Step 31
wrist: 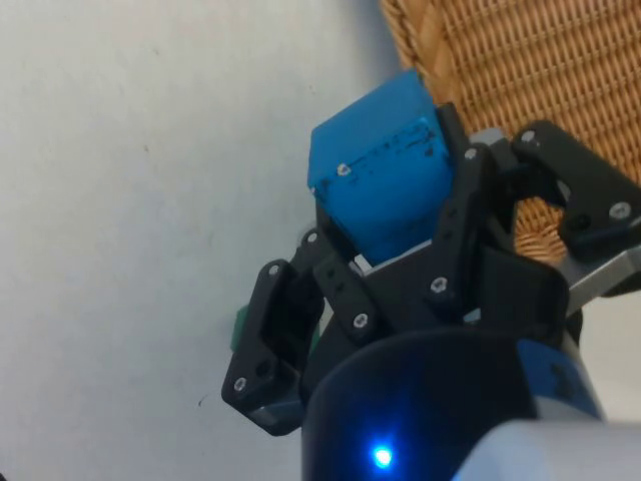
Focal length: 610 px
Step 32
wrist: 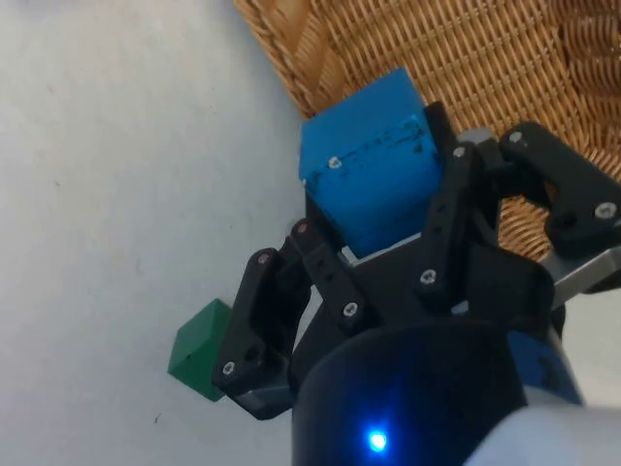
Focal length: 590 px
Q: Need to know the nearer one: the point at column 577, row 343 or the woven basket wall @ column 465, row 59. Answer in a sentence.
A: Comparing how far the point at column 577, row 343 and the woven basket wall @ column 465, row 59 are from the camera, the nearer is the woven basket wall @ column 465, row 59.
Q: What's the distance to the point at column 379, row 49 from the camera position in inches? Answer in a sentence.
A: From the lens, the point at column 379, row 49 is about 14.6 in away.
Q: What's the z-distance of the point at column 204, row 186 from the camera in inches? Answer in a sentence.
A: Along the camera's viewing axis, the point at column 204, row 186 is 16.9 in out.
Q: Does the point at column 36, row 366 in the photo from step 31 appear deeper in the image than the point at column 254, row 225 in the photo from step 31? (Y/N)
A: Y.
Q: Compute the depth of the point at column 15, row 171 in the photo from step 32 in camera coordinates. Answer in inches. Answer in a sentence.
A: The scene depth at the point at column 15, row 171 in the photo from step 32 is 16.5 in.
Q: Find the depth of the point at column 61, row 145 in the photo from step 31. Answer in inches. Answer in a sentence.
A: From where the picture was taken, the point at column 61, row 145 in the photo from step 31 is about 17.2 in away.
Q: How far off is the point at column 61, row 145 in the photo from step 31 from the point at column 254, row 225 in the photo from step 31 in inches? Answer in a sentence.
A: A string stretched from the point at column 254, row 225 in the photo from step 31 to the point at column 61, row 145 in the photo from step 31 would measure 5.8 in.
